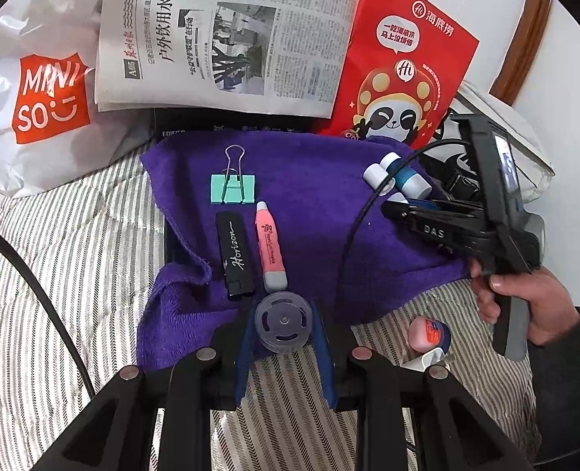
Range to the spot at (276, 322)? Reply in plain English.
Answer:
The spot at (276, 322) sits about 114 mm away.
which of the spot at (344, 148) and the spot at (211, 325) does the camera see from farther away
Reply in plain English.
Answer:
I'd go with the spot at (344, 148).
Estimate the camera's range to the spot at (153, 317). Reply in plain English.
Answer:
Around 130 mm.
